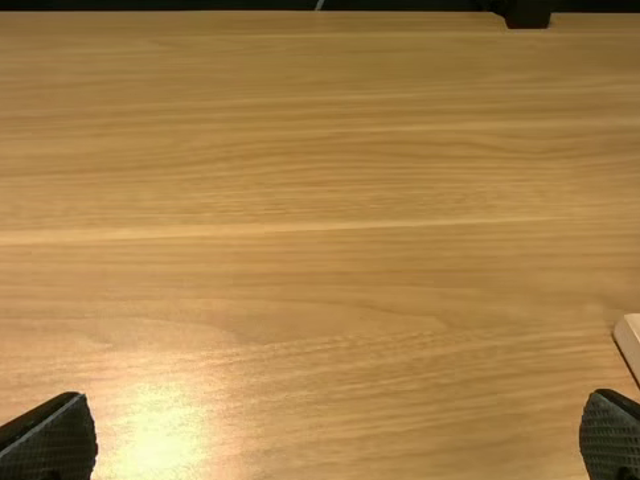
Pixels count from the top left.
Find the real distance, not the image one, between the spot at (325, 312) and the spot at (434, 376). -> 63 millimetres
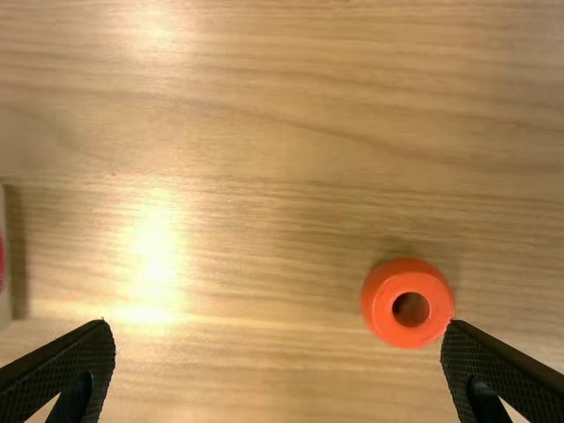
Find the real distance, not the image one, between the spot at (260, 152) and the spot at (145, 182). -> 64 millimetres
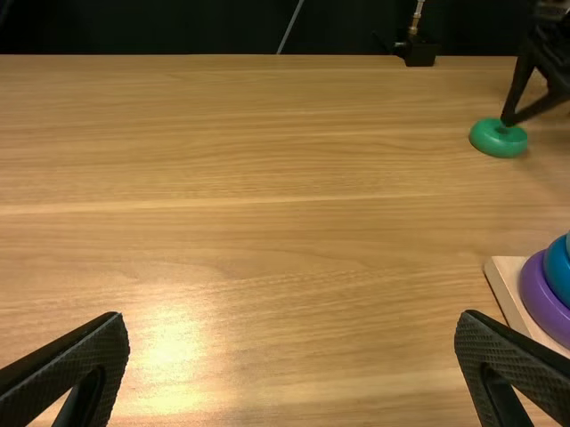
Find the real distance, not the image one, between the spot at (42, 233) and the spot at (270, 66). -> 391 millimetres
